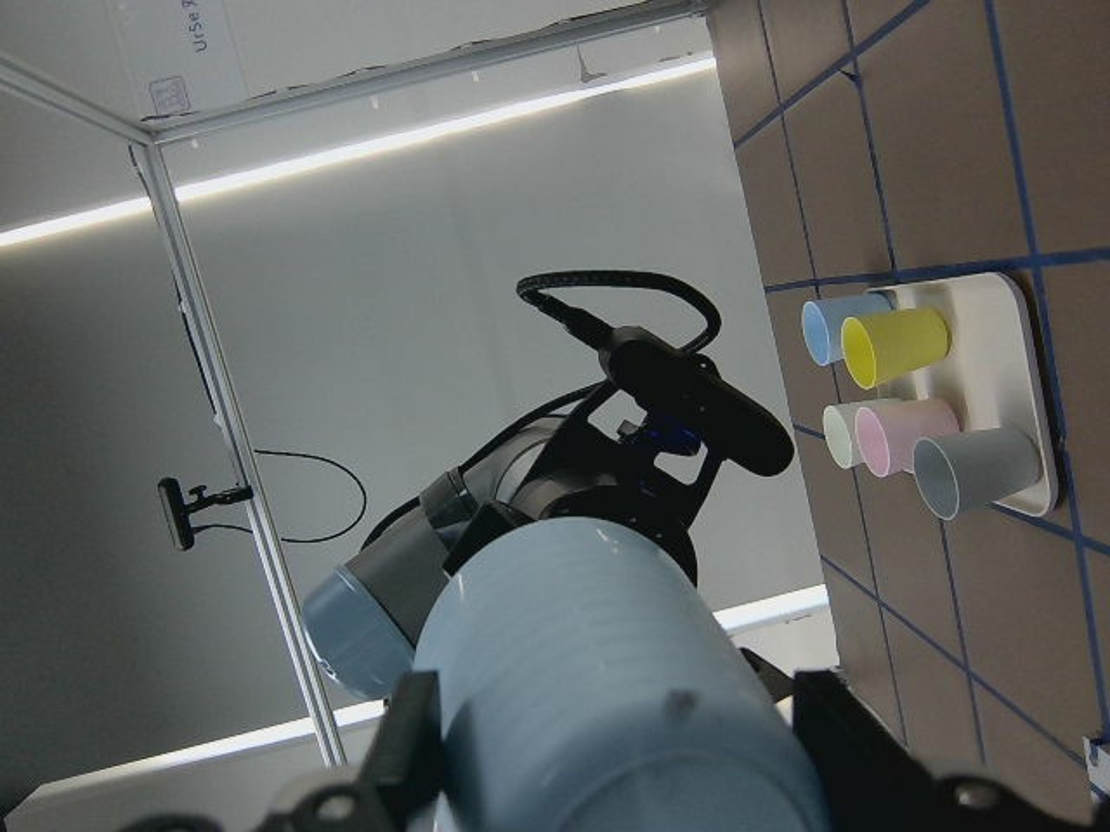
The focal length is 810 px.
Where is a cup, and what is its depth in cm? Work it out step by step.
Position in the image: (973, 468)
Opposite edges: (972, 432), (983, 504)
Size in pixels = √((983 − 972)² + (504 − 432)²) = 73 px
Actual size ≈ 6.4 cm
Distance = focal length × actual size ÷ size in pixels = 810 × 6.4 ÷ 73 = 71.0 cm
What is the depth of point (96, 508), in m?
2.620
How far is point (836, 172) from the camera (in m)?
0.970
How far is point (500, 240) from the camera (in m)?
2.531
